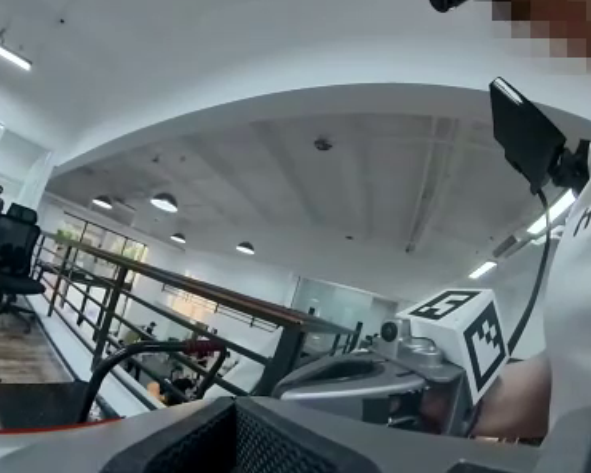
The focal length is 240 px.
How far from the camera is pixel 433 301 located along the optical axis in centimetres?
22.6

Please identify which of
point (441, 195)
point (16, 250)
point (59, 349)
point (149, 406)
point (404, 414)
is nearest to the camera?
point (404, 414)

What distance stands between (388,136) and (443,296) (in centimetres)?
348.4

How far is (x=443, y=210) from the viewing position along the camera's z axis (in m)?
4.33

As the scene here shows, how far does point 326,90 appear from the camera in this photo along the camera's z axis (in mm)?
1323

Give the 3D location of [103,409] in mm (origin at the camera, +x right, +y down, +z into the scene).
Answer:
(-964, 893, 787)

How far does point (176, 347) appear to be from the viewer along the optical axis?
51.4 cm

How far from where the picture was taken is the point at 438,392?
0.466 ft

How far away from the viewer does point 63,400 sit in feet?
2.19

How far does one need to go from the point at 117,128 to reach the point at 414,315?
3145mm

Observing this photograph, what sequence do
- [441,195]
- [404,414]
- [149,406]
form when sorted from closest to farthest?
[404,414] < [149,406] < [441,195]

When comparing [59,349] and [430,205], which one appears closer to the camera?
[59,349]

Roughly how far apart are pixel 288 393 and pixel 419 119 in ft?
11.19

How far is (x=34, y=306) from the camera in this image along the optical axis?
167.7 cm

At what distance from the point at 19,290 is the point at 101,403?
1522 mm

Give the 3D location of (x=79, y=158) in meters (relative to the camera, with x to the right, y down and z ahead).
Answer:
(-2.976, -1.287, 2.597)

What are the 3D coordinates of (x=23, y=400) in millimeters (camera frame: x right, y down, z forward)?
(-1206, 716, 487)

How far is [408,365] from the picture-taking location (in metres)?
0.17

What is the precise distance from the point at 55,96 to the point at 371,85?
469.4 centimetres

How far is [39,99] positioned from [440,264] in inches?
343.91

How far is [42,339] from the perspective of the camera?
4.151ft

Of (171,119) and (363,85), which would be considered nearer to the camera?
(363,85)

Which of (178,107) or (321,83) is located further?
(178,107)
